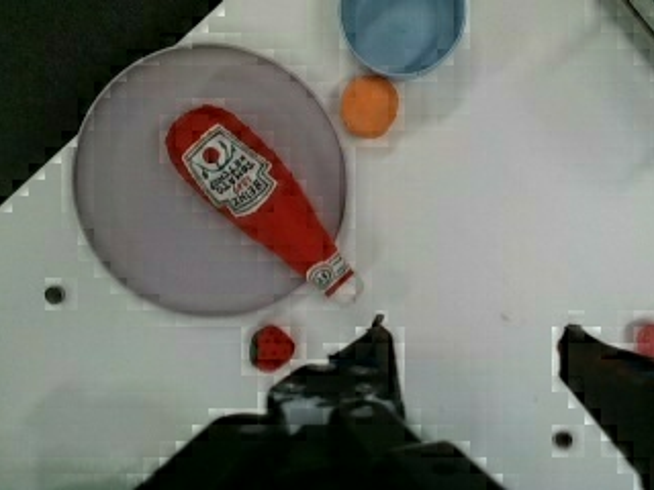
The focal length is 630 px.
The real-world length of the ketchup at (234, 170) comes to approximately 22.2 cm.
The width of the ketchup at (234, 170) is 6.5 cm.
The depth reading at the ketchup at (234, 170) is 54.3 cm.
